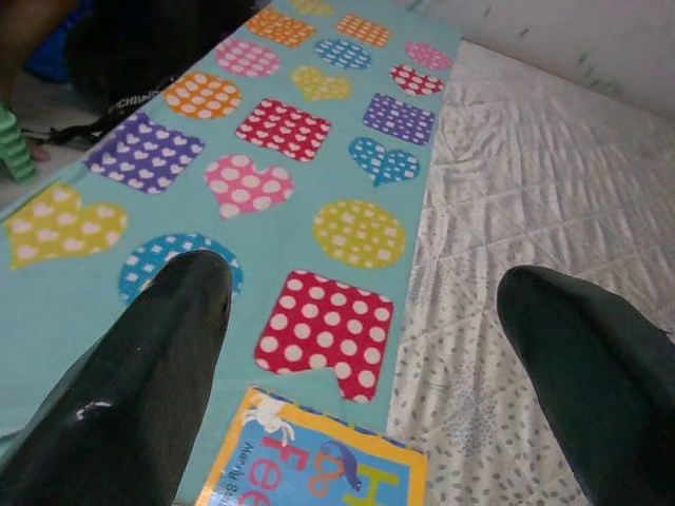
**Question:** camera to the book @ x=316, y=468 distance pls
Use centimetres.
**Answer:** approximately 38 cm

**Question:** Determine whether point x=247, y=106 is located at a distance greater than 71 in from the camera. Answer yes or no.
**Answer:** no

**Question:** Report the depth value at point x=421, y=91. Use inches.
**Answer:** approximately 37 in

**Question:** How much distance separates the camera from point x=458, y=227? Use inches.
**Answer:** approximately 26 in

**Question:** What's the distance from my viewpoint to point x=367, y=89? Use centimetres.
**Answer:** approximately 87 cm

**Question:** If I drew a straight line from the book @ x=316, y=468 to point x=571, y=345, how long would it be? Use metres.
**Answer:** approximately 0.36 m

